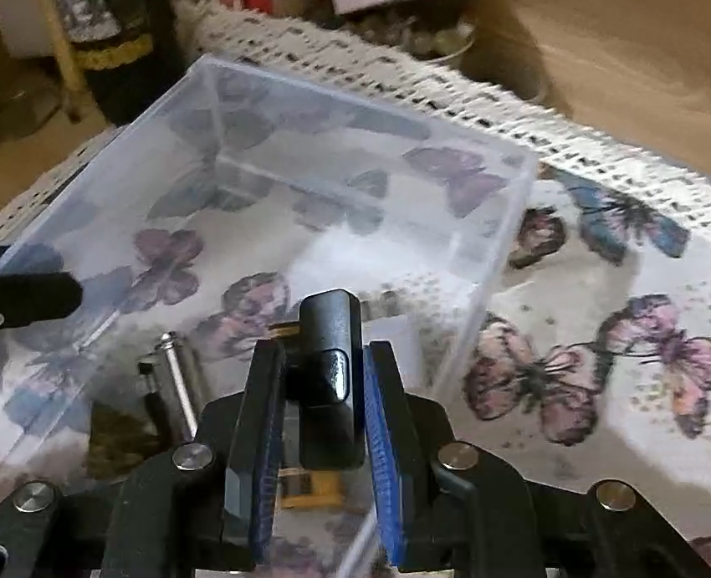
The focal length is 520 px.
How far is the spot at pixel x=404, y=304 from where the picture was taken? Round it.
0.24 m
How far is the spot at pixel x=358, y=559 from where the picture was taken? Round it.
0.12 m
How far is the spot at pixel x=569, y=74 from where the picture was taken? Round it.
0.33 m
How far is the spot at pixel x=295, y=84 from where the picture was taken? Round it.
0.21 m
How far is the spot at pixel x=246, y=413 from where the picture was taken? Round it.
0.10 m
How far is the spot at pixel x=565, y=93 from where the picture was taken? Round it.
0.34 m
